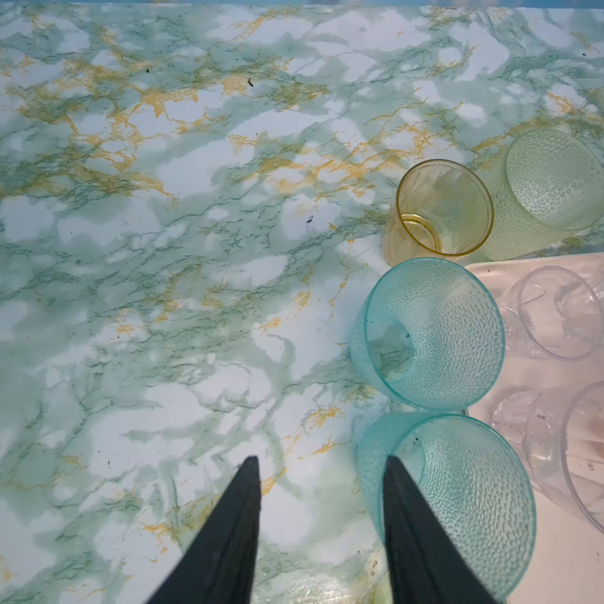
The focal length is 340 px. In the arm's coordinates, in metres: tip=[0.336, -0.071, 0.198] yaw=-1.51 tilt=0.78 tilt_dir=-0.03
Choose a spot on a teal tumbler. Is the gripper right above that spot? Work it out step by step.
Teal tumbler: pixel (502, 521)
Where the gripper would land: (294, 425)
Gap right in the image ≈ 0.107 m
Gap up in the image ≈ -0.039 m
Image right, in the arm's axes = (cos(yaw), sin(yaw)) = (cos(-1.51), sin(-1.51)) = (0.061, -0.998)
Image up, in the arm's axes = (-sin(yaw), cos(yaw)) = (0.998, 0.061)
Move = gap right × image right + gap up × image up = 0.107 × (0.061, -0.998) + (-0.039) × (0.998, 0.061) = (-0.032, -0.109) m
New position = tip + move = (0.336, -0.071) + (-0.032, -0.109) = (0.304, -0.180) m
Length of the move = √((-0.032)² + (-0.109)²) = 0.114 m
Lined up (within 0.02 m)? 0.114 ≥ 0.02, so no
